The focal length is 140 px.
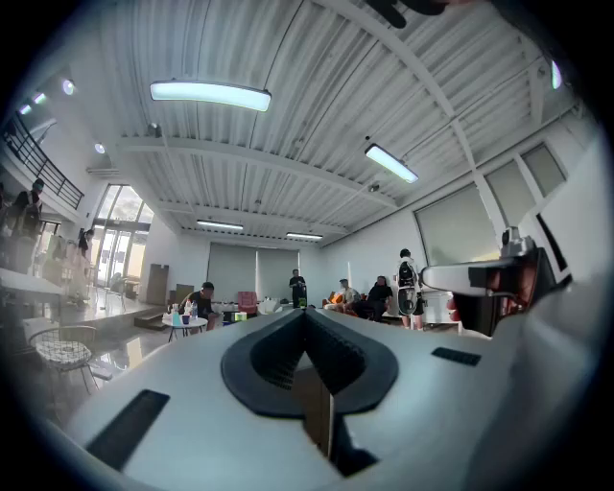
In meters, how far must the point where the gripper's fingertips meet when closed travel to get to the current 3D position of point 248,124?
2.16

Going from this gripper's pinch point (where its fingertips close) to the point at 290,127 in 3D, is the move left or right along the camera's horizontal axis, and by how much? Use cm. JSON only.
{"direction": "left", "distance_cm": 21.1}

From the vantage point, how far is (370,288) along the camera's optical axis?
3905 mm

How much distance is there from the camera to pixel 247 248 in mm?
5115

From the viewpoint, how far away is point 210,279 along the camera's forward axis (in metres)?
4.26

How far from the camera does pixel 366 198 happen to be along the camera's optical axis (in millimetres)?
3246

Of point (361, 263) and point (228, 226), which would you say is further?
point (361, 263)

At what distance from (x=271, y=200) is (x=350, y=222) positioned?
2.59 metres

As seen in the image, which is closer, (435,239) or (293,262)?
(435,239)

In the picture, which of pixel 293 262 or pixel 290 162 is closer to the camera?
pixel 290 162

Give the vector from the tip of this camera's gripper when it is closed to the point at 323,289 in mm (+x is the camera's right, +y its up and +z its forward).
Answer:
(707, -1881, 5591)

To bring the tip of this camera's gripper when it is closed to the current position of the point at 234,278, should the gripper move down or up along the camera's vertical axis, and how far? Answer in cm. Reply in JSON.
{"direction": "down", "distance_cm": 123.3}

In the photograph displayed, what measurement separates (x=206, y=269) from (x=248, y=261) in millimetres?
1485

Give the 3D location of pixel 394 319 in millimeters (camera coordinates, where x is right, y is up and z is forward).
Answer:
(2246, -1986, 3074)

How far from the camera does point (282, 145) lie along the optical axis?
71.34 inches

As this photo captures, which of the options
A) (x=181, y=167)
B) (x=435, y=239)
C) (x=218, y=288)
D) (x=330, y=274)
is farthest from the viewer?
(x=330, y=274)

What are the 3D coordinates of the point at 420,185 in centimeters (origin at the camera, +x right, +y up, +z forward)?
(259.1, 127.7, 265.2)

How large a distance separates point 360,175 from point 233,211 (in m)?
2.99

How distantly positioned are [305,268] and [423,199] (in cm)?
454.3

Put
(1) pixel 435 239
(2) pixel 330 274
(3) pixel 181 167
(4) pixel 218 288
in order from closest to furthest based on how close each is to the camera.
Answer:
(3) pixel 181 167 < (1) pixel 435 239 < (4) pixel 218 288 < (2) pixel 330 274

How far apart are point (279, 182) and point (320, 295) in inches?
179.78

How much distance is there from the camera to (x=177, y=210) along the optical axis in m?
2.73

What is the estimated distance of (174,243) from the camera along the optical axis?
12.330 ft

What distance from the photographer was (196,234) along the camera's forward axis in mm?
4221

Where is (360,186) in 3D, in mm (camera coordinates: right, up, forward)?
(1051, 1079, 2620)

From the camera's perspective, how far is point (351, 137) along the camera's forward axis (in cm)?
170.5

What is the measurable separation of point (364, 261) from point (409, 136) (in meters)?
3.46
